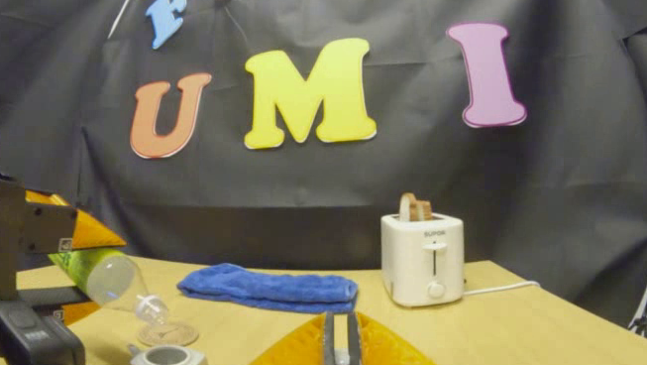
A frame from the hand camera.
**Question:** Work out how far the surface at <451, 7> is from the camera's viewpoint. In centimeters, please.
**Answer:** About 67.8 cm from the camera.

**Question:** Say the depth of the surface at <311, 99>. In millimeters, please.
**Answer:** Approximately 788 mm.

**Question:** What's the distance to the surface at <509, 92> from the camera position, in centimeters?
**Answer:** 60.9 cm from the camera.

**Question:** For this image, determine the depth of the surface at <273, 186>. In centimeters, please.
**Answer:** I'd estimate 78.9 cm.

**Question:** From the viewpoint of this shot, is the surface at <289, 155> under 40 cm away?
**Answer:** nope

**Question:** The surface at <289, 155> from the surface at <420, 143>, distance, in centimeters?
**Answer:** Close to 32.1 cm.

